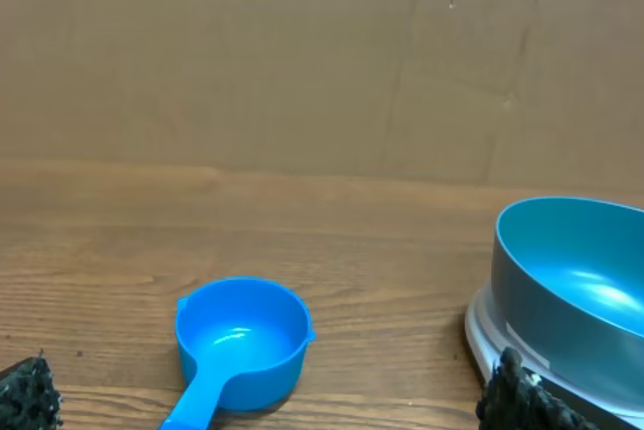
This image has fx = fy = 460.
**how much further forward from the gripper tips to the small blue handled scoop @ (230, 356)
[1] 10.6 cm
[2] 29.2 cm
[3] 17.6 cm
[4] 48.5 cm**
3

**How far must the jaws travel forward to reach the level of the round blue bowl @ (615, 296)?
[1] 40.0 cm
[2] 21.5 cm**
2

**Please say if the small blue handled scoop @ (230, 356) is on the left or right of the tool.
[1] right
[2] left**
2

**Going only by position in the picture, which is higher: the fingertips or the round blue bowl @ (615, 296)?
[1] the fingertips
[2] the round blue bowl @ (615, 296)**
2

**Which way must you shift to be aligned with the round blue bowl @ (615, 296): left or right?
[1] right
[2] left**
1

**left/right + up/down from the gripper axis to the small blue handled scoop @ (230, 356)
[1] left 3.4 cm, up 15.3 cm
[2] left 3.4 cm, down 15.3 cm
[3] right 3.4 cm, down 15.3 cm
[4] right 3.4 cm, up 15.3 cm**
2

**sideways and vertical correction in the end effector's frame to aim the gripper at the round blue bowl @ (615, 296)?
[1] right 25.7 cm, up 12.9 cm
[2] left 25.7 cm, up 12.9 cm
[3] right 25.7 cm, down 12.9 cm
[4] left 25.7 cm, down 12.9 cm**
3

